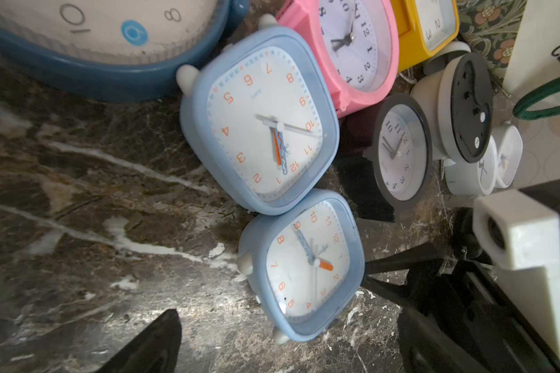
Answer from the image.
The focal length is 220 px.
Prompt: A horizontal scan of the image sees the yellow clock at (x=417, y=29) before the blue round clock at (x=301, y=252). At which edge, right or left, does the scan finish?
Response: Left

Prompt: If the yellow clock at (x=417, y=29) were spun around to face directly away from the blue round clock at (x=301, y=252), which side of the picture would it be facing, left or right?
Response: Right

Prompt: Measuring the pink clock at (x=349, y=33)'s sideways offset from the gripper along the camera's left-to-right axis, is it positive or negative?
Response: Positive

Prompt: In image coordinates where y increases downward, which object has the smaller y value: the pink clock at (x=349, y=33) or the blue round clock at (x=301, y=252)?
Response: The pink clock

